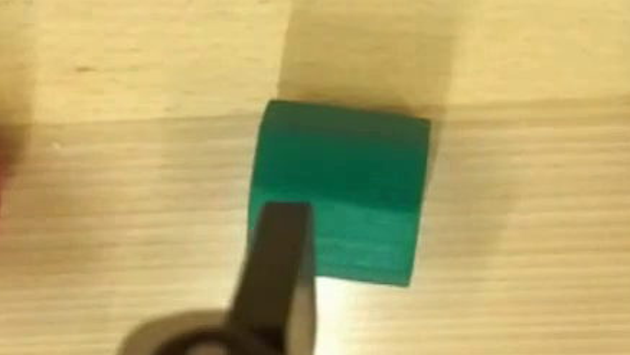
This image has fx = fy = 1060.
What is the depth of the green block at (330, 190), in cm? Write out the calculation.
Real size: about 3.6 cm
Edge pixels: (251, 179), (421, 203)
Size in pixels = sqrt((421 - 251)^2 + (203 - 179)^2) = 172 px
Depth = focal length * real size / size in pixels = 1060 * 3.6 / 172 = 22.2 cm
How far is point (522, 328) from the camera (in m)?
0.28
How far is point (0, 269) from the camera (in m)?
0.28
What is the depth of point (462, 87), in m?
0.25
